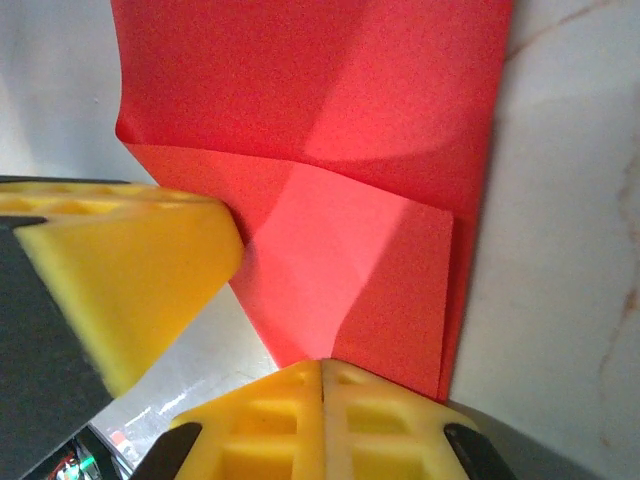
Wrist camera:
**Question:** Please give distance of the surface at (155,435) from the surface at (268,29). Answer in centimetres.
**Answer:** 21.1

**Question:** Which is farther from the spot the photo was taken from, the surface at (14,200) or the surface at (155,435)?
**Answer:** surface at (155,435)

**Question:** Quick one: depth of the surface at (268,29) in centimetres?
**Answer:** 7.0

